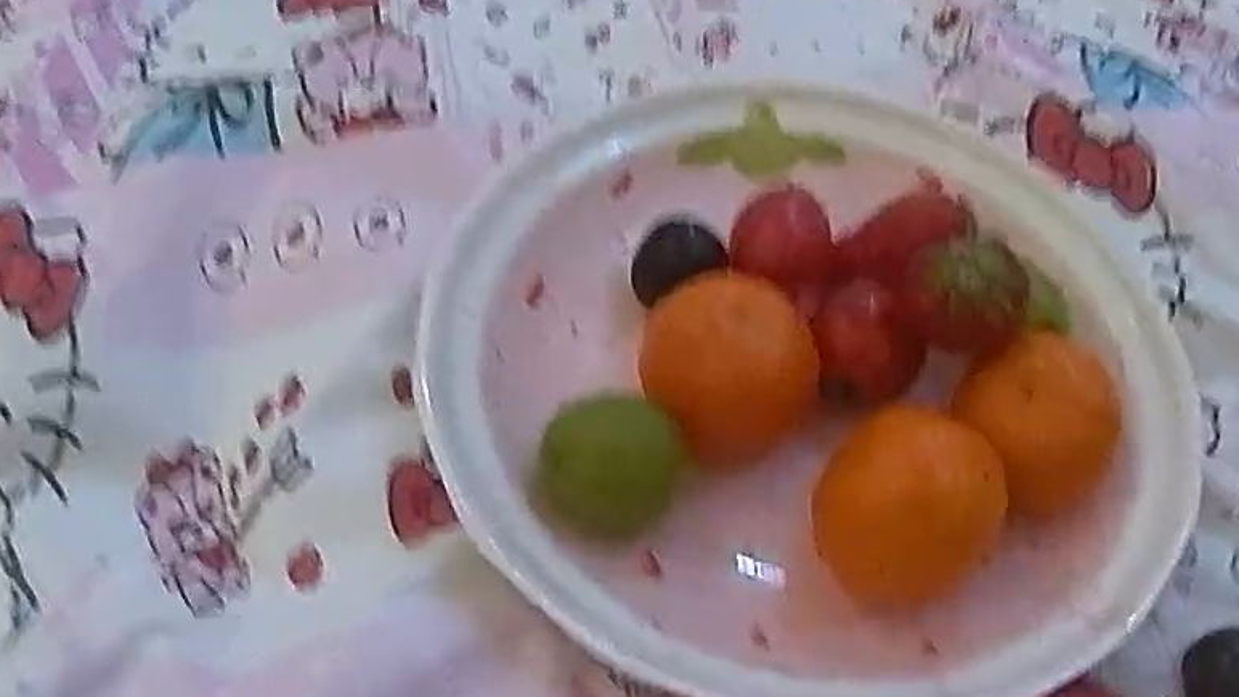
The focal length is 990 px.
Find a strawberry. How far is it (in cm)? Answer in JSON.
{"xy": [960, 293], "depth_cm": 23.1}
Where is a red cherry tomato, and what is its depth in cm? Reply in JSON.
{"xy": [782, 235], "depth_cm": 25.8}
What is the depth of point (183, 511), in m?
0.212
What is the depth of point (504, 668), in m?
0.195
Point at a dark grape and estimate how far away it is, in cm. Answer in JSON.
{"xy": [684, 249], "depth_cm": 24.9}
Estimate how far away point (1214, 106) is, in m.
0.326
